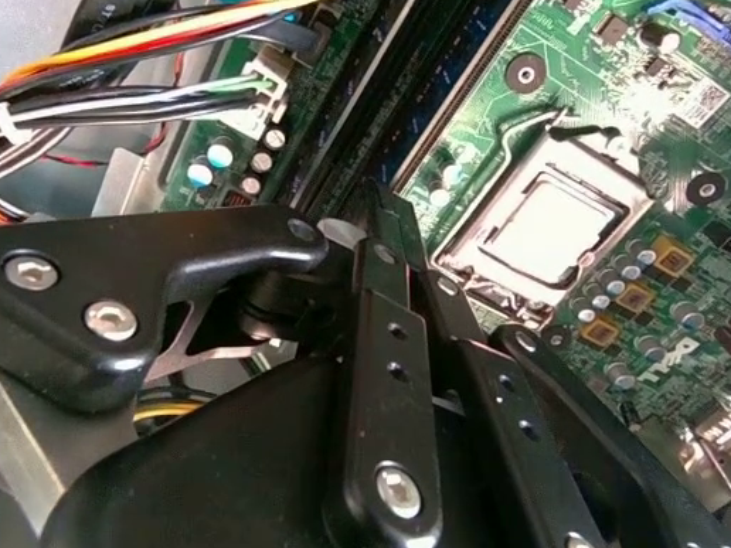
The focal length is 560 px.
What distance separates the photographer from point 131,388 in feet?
0.236

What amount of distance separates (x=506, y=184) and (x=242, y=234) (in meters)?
0.105

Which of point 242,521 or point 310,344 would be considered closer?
point 242,521

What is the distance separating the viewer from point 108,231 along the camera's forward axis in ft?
0.283

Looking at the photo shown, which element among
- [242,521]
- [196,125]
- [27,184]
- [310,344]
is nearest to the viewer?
[242,521]

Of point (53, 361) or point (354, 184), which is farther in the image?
point (354, 184)

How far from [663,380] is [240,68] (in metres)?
0.204

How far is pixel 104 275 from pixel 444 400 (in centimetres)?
5.9

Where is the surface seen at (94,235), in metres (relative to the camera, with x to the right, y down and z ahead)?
(-0.042, -0.006, 0.084)

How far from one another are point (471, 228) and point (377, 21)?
74 millimetres

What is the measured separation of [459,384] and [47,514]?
0.065 m

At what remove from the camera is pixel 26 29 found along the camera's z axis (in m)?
0.169

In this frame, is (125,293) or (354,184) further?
(354,184)

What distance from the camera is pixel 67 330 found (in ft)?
0.221

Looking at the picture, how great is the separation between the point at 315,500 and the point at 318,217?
0.399ft

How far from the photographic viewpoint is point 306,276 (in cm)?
11.2

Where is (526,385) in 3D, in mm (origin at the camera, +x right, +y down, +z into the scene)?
(28, 19, 100)

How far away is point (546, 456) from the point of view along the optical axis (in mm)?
85

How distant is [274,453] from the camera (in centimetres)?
7.2

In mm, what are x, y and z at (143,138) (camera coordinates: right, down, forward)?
(-76, -46, 186)

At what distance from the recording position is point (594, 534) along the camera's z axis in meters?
0.075

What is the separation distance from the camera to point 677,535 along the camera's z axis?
0.284 feet

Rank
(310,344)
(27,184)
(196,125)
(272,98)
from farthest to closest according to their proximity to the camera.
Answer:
(27,184)
(196,125)
(272,98)
(310,344)
